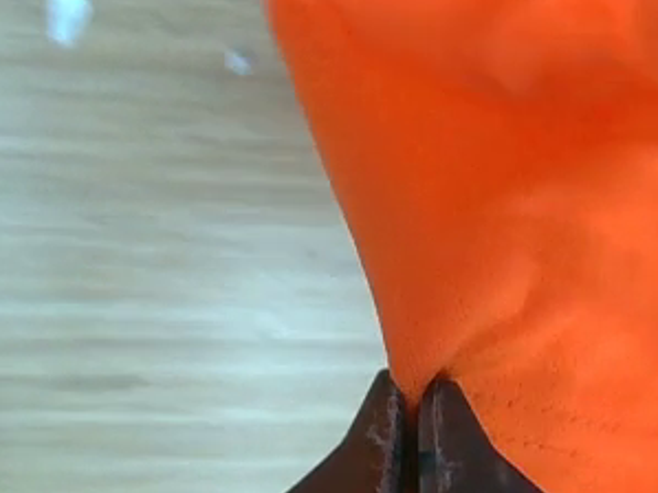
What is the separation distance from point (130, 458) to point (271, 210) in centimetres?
9.2

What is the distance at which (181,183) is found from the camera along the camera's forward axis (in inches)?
10.30

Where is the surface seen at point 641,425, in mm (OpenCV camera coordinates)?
(85, 49, 224)

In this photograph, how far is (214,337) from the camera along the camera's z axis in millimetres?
275

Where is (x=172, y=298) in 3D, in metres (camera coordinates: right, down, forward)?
(-0.047, 0.016, 0.270)

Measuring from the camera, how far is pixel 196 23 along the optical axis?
0.251 m

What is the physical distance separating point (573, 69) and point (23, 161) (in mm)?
162

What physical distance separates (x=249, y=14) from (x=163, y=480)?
0.149 m

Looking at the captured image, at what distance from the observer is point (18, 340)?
26.8 cm

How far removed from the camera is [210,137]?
0.850 ft

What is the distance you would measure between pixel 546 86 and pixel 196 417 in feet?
0.492

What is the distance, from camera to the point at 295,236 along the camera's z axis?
26.9cm

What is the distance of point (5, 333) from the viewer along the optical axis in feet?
0.876

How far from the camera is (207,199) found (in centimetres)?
26.3

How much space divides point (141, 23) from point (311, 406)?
12.7cm

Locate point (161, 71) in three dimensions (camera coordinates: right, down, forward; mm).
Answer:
(-46, -49, 253)

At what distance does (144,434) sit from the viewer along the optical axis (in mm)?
280
